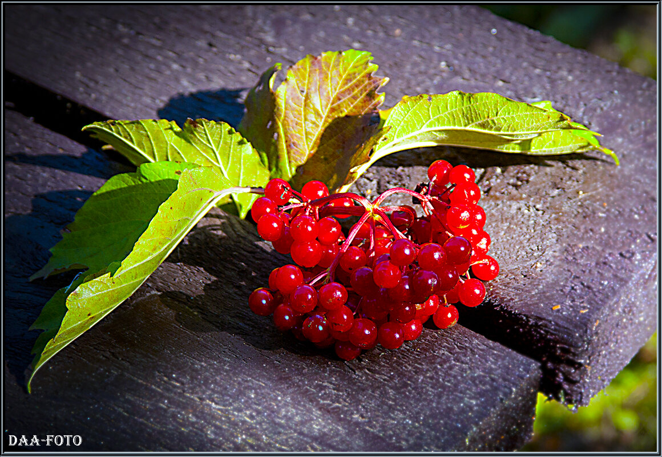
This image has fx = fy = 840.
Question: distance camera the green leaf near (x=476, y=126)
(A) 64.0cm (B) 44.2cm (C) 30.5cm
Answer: C

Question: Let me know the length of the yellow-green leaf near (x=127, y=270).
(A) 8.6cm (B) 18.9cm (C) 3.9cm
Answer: A

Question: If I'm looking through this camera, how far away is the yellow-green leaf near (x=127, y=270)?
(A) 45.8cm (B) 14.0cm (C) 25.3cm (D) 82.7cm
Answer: C

